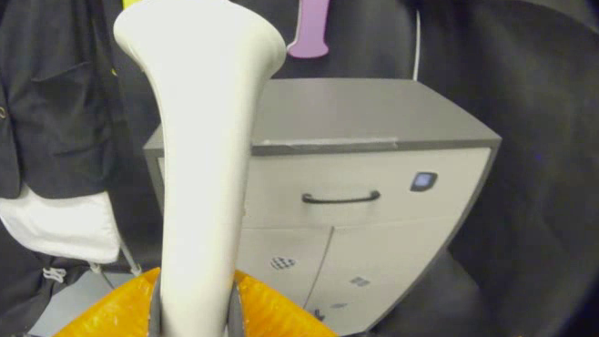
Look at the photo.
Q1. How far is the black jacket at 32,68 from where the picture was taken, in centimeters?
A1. That's 27.5cm.

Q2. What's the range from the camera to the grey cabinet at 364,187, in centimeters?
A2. That's 43.0cm.

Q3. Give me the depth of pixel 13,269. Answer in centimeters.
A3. Approximately 83.6cm.

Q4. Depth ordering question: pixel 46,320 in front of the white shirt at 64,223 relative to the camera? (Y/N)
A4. N

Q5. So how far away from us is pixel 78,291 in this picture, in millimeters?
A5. It's roughly 1058mm from the lens.

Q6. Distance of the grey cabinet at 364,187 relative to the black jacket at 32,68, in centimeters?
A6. I'd say 54.6cm.

